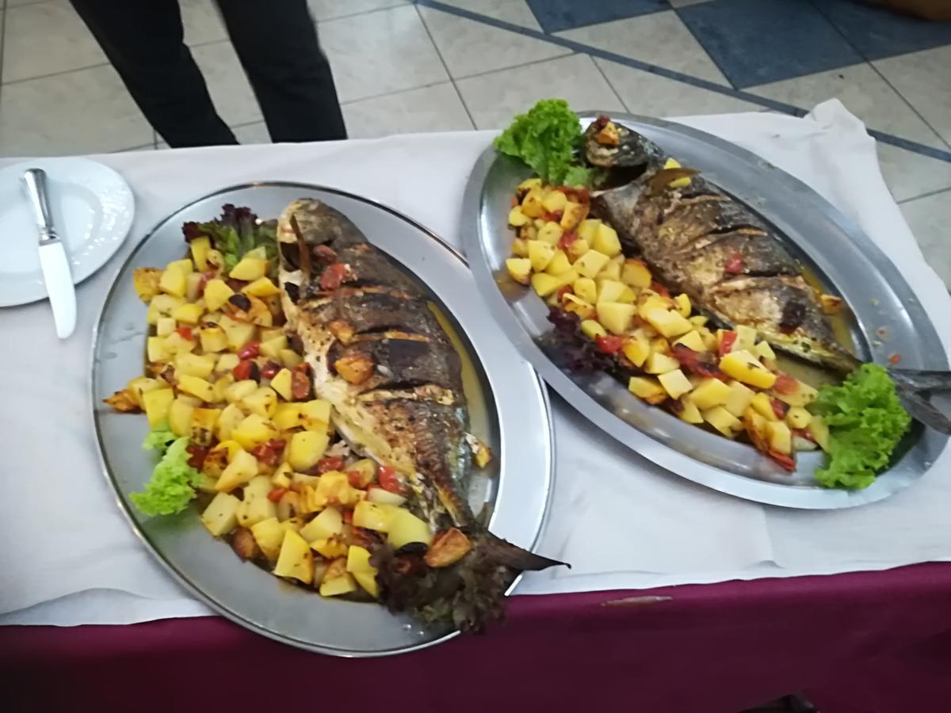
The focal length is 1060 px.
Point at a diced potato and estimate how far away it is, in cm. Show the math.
Pixel: (746, 369)
Edges: (722, 357), (773, 382)
Apparent size = √((773 − 722)² + (382 − 357)²) = 57 px
Real size ≈ 6.3 cm
Distance = focal length × real size ÷ apparent size = 1060 × 6.3 ÷ 57 = 117.2 cm
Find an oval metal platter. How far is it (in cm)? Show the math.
Pixel: (800, 238)
Edges: (466, 219), (945, 439)
Apparent size = √((945 − 466)² + (439 − 219)²) = 527 px
Real size ≈ 62.4 cm
Distance = focal length × real size ÷ apparent size = 1060 × 62.4 ÷ 527 = 125.5 cm
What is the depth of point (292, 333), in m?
1.195
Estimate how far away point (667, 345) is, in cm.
120.8
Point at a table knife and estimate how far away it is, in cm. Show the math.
Pixel: (51, 256)
Edges: (32, 168), (68, 333)
Apparent size = √((68 − 32)² + (333 − 168)²) = 169 px
Real size ≈ 18.8 cm
Distance = focal length × real size ÷ apparent size = 1060 × 18.8 ÷ 169 = 117.9 cm
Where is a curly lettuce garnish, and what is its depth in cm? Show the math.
Pixel: (860, 427)
Edges: (847, 488), (874, 364)
Apparent size = √((874 − 847)² + (488 − 364)²) = 127 px
Real size ≈ 13.3 cm
Distance = focal length × real size ÷ apparent size = 1060 × 13.3 ÷ 127 = 111.0 cm
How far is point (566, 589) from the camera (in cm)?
103.5
